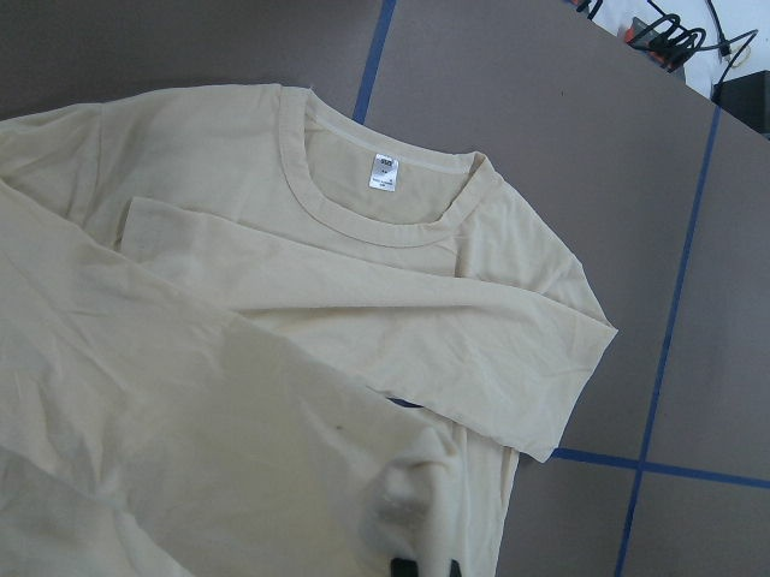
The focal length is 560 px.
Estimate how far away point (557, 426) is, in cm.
51.1
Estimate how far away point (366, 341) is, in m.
0.427
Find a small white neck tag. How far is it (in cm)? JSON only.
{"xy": [386, 167], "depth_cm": 43.2}
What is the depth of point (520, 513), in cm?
51.1
